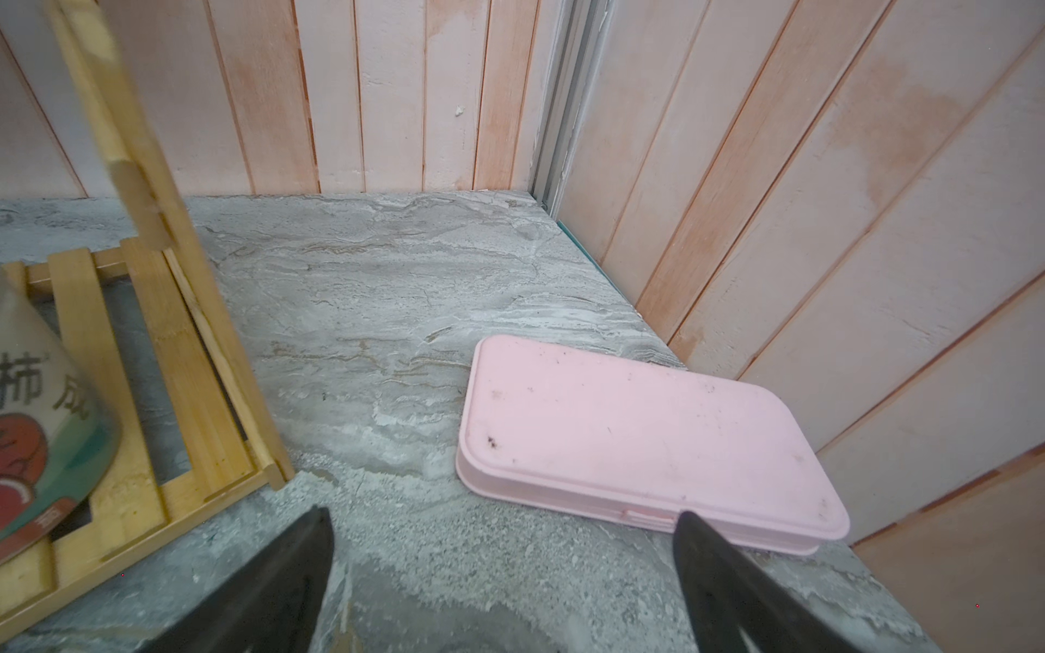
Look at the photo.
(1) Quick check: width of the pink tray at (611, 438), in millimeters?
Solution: Roughly 93 mm
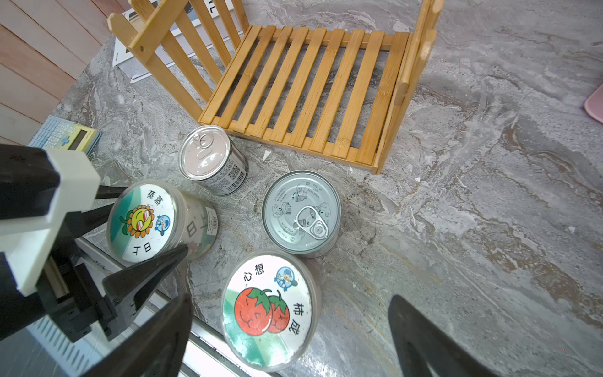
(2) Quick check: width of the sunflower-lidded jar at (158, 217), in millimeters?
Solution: Roughly 70 mm
